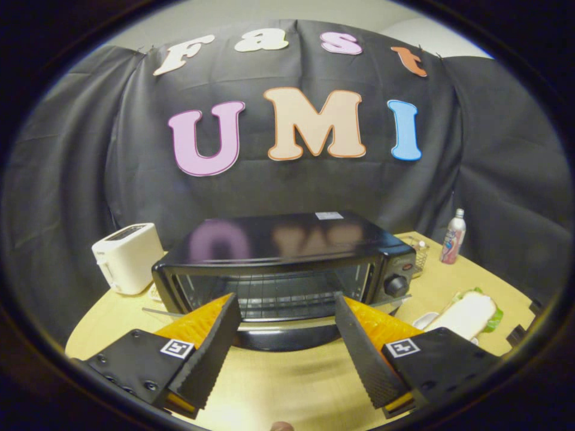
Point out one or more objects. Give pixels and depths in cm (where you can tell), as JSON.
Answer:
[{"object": "sandwich", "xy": [468, 315]}, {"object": "counter", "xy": [289, 383]}, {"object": "toaster oven", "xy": [289, 266], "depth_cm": 19.9}]

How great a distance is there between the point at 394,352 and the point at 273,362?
258 mm

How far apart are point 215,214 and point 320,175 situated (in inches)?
16.13

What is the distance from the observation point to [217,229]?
0.321 meters

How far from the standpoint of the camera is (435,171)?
2.269 feet

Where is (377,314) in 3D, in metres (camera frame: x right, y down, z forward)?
(0.057, 0.072, 0.101)

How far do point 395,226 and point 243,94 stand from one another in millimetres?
851

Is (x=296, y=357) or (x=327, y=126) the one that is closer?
(x=296, y=357)

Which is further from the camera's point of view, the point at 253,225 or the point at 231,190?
the point at 231,190

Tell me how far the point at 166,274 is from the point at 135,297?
1.030 ft

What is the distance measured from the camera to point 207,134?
23.57 inches

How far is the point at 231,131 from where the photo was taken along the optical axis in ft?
1.954

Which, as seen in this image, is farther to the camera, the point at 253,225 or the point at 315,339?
the point at 253,225

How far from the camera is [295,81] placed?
0.554 meters

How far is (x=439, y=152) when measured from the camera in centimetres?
66.4

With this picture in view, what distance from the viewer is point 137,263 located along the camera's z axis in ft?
1.209

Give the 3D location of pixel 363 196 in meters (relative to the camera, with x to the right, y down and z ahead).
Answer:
(0.290, -0.085, 0.707)

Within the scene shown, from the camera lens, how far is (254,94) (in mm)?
561
